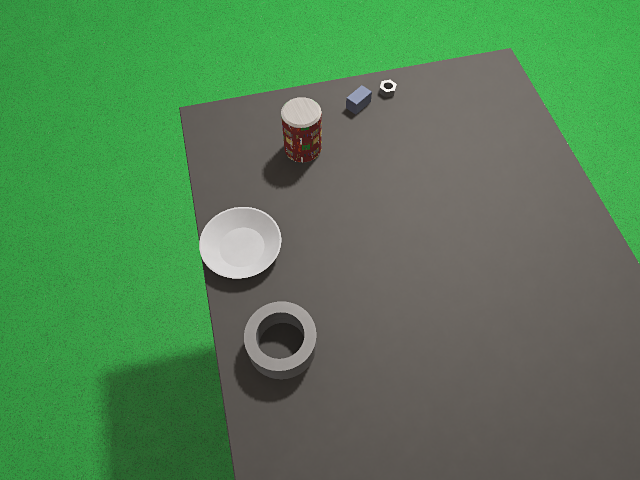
Tell me if the can at (302,129) is beyond 200 cm from the camera.
No.
Tell me how far into the scene the plate at (240,242) sits, measured from the camera. A rough figure will do.
About 97 cm from the camera.
Please compare the block at (358,99) and the spot at pixel (578,146) and say which is nearer to the camera.
The block at (358,99) is closer to the camera.
Work out how far the spot at pixel (256,241) is from the camera's viewpoint. A rough figure will do.
It's about 97 cm away.
